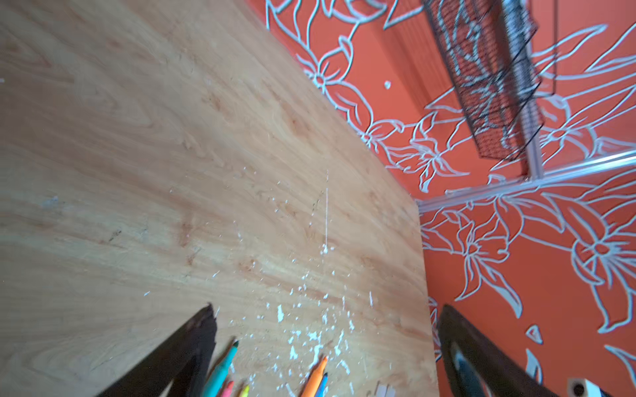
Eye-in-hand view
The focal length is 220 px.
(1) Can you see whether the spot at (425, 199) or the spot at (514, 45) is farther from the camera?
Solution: The spot at (425, 199).
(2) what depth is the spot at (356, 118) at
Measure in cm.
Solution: 66.7 centimetres.
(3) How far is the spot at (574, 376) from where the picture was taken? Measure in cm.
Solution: 55.2 centimetres.
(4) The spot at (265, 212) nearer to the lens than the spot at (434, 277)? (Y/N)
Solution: Y.
